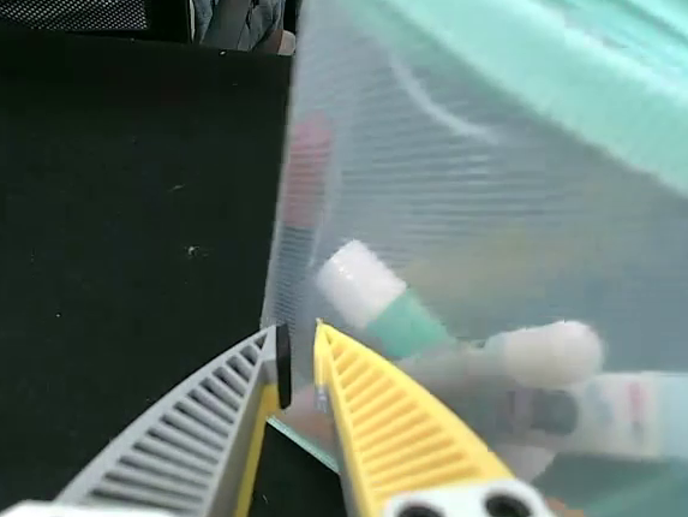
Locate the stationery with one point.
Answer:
[370,296]

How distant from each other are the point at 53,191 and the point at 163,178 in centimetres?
6.3

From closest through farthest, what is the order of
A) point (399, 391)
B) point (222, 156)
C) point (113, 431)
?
1. point (399, 391)
2. point (113, 431)
3. point (222, 156)

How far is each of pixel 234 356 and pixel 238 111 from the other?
303 millimetres

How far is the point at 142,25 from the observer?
59.7 cm

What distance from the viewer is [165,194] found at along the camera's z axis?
329 mm

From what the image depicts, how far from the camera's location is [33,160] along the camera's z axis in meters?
0.326

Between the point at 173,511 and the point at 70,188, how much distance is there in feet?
0.942

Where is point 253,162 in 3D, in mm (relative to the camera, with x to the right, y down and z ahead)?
(-60, -64, 361)

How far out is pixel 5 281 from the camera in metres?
0.274

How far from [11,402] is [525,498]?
0.240 m

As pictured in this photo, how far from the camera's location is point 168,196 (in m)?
0.329

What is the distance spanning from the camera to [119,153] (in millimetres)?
342

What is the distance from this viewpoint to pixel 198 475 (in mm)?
86

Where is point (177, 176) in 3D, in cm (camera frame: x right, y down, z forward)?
(-10.5, -5.2, 34.0)

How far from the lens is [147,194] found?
326 millimetres

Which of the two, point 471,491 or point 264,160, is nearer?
point 471,491

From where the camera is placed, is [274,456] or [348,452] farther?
[274,456]
